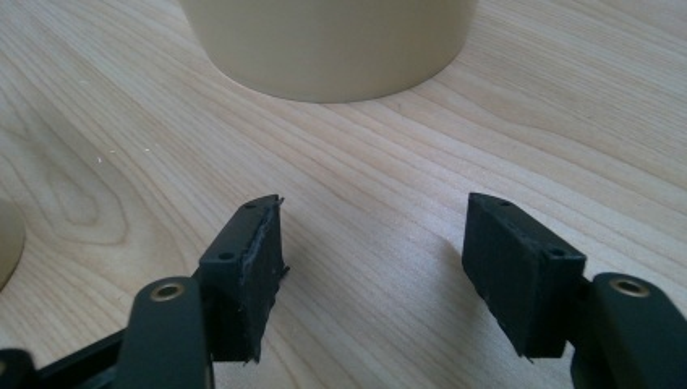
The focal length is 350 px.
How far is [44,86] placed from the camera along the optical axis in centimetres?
15.0

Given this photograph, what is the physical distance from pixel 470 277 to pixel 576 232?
43 mm

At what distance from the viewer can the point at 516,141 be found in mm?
132

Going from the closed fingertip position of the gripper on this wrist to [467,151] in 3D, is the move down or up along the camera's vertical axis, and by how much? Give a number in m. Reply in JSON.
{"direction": "up", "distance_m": 0.024}

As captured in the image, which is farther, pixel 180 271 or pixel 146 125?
pixel 146 125

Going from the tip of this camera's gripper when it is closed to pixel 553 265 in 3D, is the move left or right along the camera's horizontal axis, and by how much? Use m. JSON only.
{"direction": "right", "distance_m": 0.030}

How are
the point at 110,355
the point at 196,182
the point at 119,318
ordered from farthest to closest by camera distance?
the point at 196,182, the point at 119,318, the point at 110,355

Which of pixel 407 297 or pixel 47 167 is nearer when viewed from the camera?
pixel 407 297

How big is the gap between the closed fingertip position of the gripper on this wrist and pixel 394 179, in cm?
2.0

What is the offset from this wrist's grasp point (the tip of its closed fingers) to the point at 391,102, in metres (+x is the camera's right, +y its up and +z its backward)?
(0.011, 0.046, -0.030)

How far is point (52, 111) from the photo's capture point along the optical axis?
0.469ft

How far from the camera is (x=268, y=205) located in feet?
0.277

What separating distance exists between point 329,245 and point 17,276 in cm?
9.7

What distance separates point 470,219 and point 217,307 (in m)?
0.063

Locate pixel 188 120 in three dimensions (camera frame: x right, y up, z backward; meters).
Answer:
(-0.061, 0.030, -0.139)

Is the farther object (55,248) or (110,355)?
(55,248)

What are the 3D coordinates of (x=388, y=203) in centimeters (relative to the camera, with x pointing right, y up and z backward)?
(1.6, -0.3, -11.9)

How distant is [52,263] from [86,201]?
22mm

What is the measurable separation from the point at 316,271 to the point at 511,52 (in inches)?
5.19

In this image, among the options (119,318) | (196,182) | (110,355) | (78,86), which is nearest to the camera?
(110,355)

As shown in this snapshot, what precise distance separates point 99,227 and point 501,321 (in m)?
0.123

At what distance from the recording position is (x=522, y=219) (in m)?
0.078

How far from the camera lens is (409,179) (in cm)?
12.4

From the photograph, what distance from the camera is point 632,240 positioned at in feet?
0.364

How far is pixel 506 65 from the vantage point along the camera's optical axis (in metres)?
0.154

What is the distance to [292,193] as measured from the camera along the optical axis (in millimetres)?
121

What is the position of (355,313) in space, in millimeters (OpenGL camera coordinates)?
(4, -34, -101)
